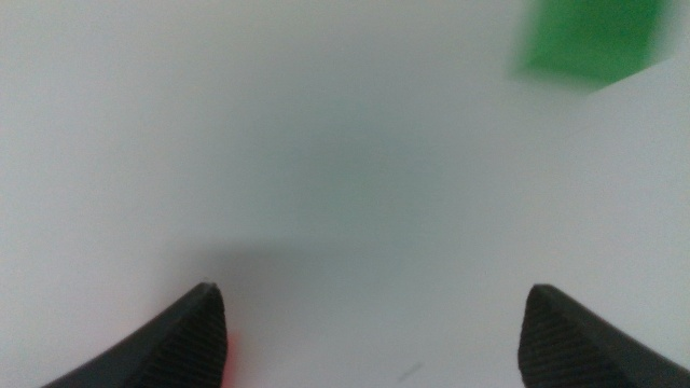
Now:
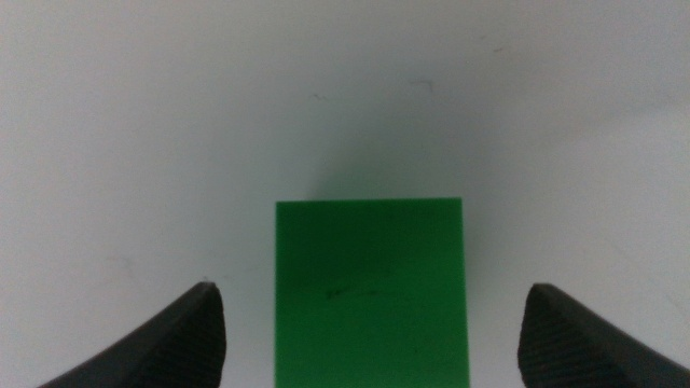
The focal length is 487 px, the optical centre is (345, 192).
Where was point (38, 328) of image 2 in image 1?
[328, 40]
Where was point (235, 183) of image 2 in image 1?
out of view
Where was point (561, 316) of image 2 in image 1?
on the gripper
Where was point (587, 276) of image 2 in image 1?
[660, 74]
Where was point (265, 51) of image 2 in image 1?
out of view
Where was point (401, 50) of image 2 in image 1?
out of view
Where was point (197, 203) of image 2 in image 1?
out of view
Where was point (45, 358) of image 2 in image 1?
[329, 59]
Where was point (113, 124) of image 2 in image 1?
out of view
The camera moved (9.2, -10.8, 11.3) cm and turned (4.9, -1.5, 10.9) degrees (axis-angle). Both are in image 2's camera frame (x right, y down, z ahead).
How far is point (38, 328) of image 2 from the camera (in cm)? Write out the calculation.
Same point in image 1: (328, 40)
Lens distortion: small
With the camera's turn undone = (328, 40) rotated by (-4.9, 1.5, -10.9) degrees = (317, 89)
Parallax in x = 317 - 38 = 279 px
Pixels from centre = 317 - 345 = -28 px
Depth = (focal length · move right - pixels from centre · move ahead) / parallax = (487 · 9.2 - (-28) · 11.3) / 279 = (4480.4 - (-316.4)) / 279 = 4796.8 / 279 = 17.2 cm
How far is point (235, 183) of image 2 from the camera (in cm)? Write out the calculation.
Same point in image 1: out of view, so can't triangulate
Depth ≈ 17.6 cm
